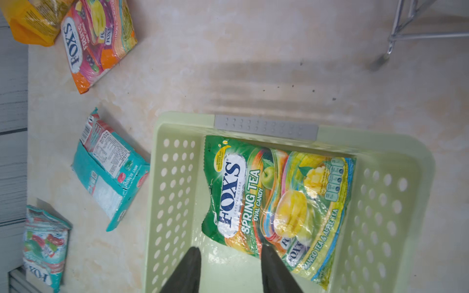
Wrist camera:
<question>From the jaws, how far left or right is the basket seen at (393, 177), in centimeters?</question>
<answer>right: 11.9</answer>
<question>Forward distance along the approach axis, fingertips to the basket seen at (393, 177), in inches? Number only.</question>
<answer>1.6</answer>
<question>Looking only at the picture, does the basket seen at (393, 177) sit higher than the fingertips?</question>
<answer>yes</answer>
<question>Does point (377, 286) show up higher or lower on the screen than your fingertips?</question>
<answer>lower</answer>
